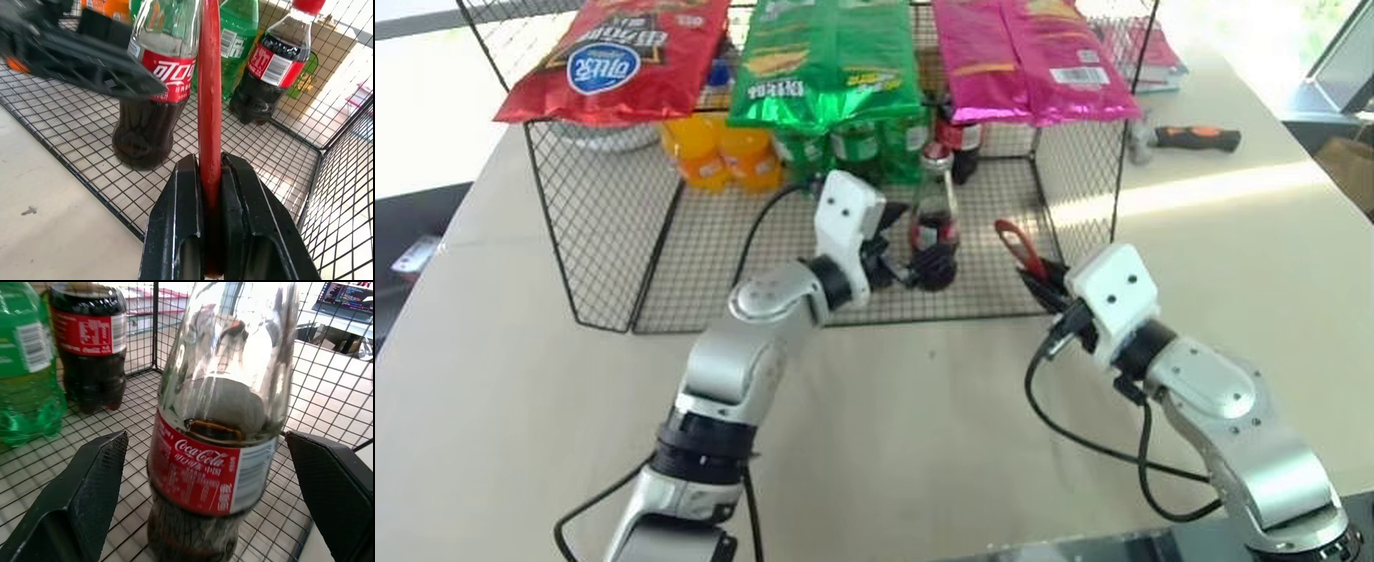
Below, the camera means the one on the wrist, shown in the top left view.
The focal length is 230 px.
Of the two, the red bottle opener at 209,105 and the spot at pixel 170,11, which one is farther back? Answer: The spot at pixel 170,11.
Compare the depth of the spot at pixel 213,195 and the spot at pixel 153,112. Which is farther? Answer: The spot at pixel 153,112.
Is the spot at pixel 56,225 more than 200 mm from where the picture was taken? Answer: No.
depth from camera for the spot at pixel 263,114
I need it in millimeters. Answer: Approx. 304 mm.
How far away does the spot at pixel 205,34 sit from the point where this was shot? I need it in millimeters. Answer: Approx. 72 mm.
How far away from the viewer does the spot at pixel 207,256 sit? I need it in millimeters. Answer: Approx. 65 mm.
